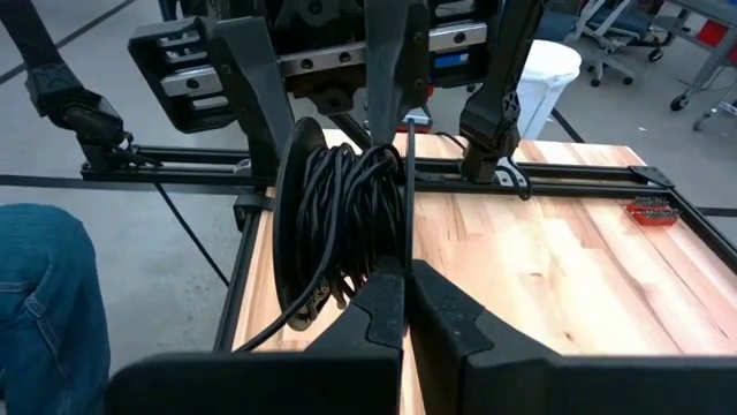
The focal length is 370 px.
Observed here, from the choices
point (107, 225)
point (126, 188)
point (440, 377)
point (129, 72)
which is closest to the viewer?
point (440, 377)

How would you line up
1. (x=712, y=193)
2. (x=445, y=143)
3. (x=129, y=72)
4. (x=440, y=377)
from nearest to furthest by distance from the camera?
(x=440, y=377), (x=445, y=143), (x=712, y=193), (x=129, y=72)

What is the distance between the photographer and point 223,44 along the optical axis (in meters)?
0.15

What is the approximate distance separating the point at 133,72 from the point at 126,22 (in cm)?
101.3

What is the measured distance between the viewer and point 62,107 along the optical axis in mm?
491

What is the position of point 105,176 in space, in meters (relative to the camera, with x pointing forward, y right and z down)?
(0.578, -0.415, -0.051)

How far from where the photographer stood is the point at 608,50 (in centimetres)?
334.4

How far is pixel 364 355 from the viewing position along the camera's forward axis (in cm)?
3.6

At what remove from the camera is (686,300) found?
1.699 feet

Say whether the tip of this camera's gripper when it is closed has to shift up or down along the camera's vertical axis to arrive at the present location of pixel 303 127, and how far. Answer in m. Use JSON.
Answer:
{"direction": "up", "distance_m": 0.046}

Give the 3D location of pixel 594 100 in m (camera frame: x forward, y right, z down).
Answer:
(2.923, 1.778, -0.859)

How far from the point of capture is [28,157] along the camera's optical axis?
1.75 meters

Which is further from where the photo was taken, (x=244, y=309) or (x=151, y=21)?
(x=151, y=21)

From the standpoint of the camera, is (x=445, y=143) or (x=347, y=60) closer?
(x=347, y=60)

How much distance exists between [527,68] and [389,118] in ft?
5.52

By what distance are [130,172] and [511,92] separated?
0.59 m

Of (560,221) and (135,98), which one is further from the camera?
(135,98)

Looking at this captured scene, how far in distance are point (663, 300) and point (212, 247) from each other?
1395 millimetres

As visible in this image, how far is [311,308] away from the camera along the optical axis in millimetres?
119

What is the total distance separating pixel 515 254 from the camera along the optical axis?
0.55 m

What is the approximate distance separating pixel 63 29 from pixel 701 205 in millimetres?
4525

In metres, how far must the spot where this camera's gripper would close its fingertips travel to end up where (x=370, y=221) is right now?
0.02

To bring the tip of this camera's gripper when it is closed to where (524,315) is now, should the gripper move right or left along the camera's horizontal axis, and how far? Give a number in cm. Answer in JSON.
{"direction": "right", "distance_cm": 18.8}

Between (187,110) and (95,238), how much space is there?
1608 mm

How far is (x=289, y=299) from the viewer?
116 mm

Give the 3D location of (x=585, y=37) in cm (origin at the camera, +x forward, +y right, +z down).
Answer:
(341.0, 199.2, -158.9)

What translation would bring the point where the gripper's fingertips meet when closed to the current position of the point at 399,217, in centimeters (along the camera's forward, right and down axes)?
(0.9, -0.1, -1.6)
